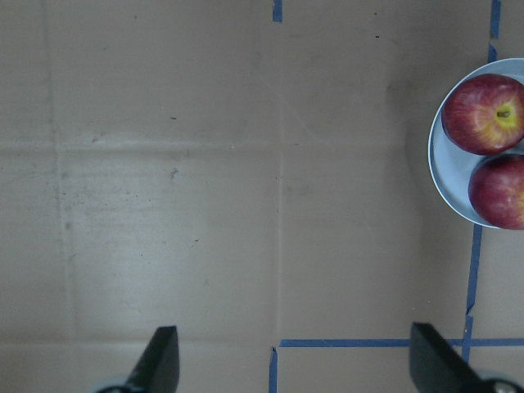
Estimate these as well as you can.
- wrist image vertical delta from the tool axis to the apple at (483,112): up by 0.117m
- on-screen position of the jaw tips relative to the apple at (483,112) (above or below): below
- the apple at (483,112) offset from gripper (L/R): right by 0.192m
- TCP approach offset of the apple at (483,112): 0.210m
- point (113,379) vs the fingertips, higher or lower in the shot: lower
